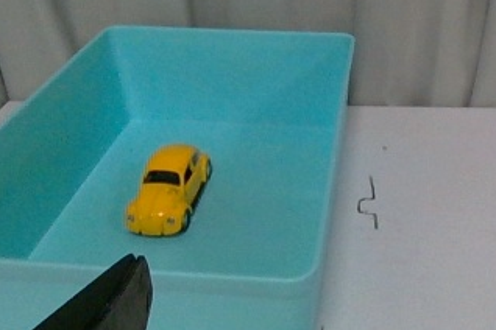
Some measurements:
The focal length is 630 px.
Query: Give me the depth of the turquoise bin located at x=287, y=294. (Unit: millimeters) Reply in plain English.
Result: The camera is separated from the turquoise bin located at x=287, y=294 by 314 millimeters.
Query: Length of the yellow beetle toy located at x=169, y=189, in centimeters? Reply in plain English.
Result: In real life, the yellow beetle toy located at x=169, y=189 is about 7.8 centimeters long.
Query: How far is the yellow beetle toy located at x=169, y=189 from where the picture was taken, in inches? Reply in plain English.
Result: Along the camera's viewing axis, the yellow beetle toy located at x=169, y=189 is 18.5 inches out.
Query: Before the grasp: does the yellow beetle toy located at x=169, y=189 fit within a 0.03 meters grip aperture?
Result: Nope
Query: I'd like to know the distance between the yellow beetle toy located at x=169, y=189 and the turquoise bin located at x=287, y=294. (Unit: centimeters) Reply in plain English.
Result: The distance separating the yellow beetle toy located at x=169, y=189 and the turquoise bin located at x=287, y=294 is roughly 19.0 centimeters.
